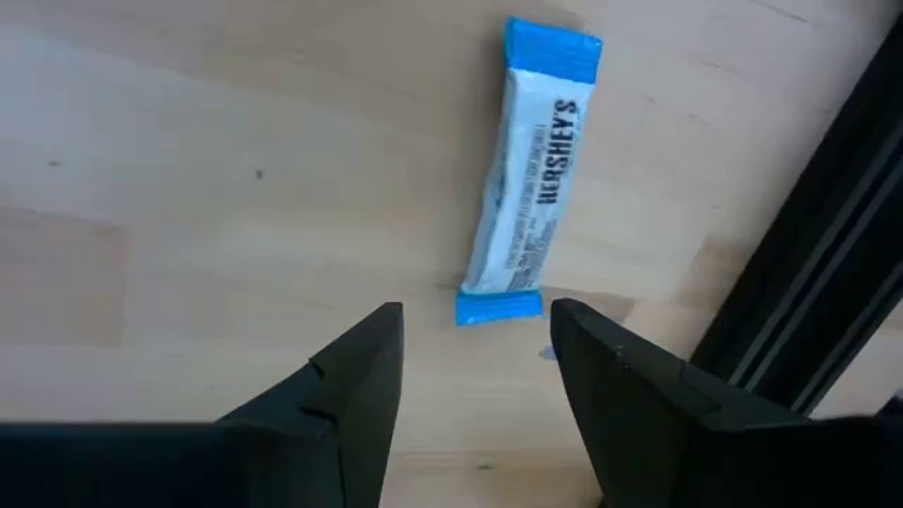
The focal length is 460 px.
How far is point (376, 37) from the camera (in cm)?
12.4
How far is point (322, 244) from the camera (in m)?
0.146
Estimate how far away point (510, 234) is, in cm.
14.5
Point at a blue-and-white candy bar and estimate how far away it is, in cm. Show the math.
Position in the image: (529, 178)
Endpoints: (490, 171), (571, 185)
Span in pixels = √((571 - 490)² + (185 - 171)²) = 82 px
Physical span ≈ 2.6 cm
Depth = focal length × physical span / span in pixels = 460 × 2.6 / 82 = 14.6 cm
